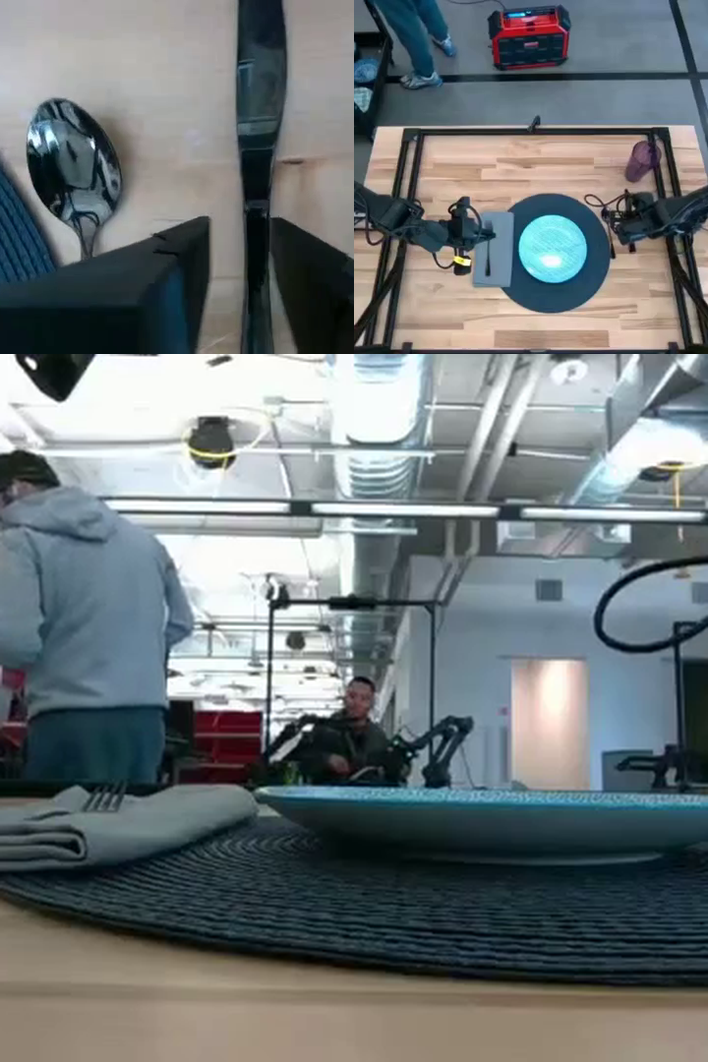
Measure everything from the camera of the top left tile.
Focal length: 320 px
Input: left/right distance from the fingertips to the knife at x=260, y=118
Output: 0.007 meters right.
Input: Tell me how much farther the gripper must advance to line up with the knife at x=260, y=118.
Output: 0.027 meters.
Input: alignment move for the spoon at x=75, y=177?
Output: 0.065 meters left and 0.012 meters up.
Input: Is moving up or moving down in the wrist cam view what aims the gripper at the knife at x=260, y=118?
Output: Up.
